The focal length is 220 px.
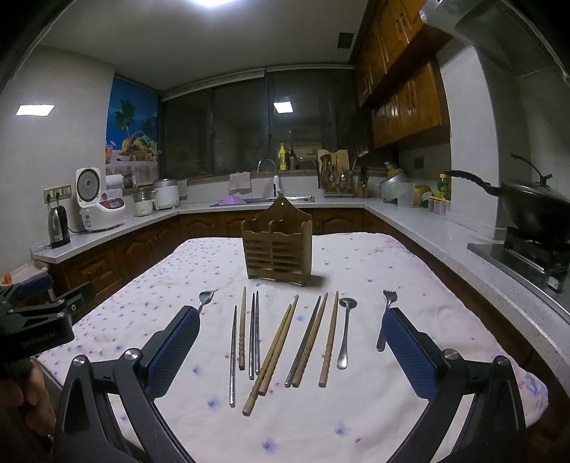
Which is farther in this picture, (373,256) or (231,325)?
(373,256)

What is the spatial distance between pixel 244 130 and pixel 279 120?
382 mm

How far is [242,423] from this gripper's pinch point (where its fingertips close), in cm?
16.0

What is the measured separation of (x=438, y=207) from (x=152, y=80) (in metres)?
2.848

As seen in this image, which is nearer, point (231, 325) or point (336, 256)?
point (231, 325)

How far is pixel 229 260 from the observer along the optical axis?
0.631 metres

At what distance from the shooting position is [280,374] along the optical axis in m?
0.238

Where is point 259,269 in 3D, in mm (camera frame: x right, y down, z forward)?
(-69, 56, 499)

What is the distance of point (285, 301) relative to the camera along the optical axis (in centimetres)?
40.8

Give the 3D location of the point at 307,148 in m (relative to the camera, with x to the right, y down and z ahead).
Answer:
(0.183, -0.942, 2.005)

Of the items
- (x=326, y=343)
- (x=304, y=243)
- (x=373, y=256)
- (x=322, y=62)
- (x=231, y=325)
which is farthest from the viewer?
(x=322, y=62)

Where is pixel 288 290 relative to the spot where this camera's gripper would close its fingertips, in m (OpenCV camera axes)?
(-0.002, 0.058, 0.321)

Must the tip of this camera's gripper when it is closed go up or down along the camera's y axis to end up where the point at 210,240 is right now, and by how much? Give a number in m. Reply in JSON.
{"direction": "up", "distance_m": 0.053}

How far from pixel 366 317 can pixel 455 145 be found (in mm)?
916

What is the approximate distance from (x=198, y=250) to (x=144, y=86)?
2.381 metres

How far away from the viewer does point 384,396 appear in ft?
0.609

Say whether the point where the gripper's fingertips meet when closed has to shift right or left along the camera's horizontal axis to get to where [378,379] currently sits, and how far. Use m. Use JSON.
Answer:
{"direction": "right", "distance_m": 0.107}

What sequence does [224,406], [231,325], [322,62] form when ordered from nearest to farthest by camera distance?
1. [224,406]
2. [231,325]
3. [322,62]

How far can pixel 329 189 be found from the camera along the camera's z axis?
179.3 centimetres

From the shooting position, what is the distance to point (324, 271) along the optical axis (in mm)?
529

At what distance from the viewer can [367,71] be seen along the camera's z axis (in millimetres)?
1292

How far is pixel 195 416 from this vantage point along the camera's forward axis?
0.166 metres

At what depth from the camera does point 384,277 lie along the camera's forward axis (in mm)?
474

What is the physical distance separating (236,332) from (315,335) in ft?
0.407

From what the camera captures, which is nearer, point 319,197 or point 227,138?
point 319,197

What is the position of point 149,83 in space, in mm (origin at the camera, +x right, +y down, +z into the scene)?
(-1561, -1801, 1563)

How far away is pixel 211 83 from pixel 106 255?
209.8 centimetres
